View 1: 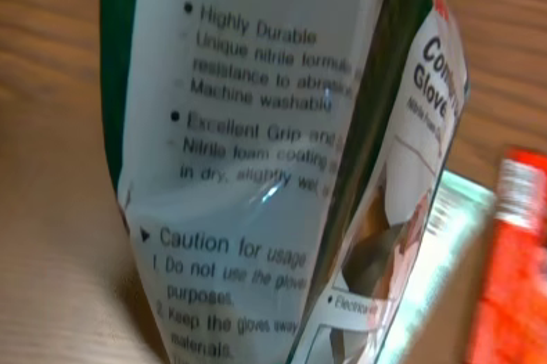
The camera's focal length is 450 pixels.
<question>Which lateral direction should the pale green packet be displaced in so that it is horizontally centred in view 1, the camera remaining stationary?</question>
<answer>left</answer>
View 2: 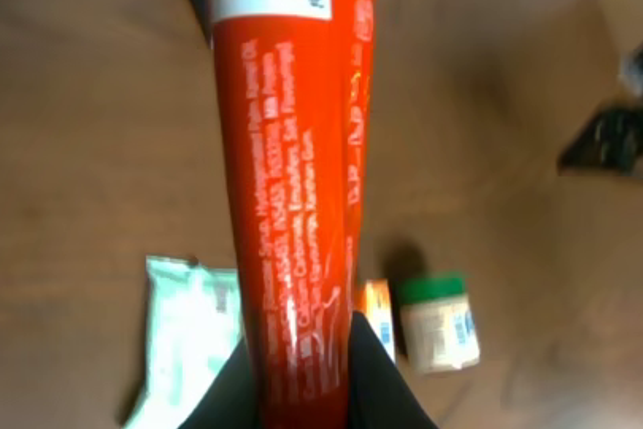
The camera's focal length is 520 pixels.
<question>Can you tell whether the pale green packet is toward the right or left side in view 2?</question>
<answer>left</answer>
